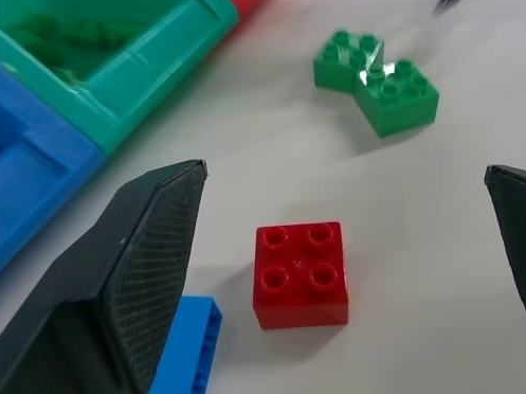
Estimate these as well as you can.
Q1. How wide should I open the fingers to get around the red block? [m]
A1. 0.032

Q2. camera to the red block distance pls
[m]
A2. 0.146

